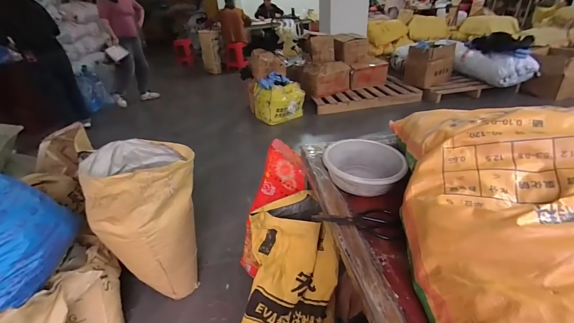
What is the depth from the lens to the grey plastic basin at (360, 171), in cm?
77.7
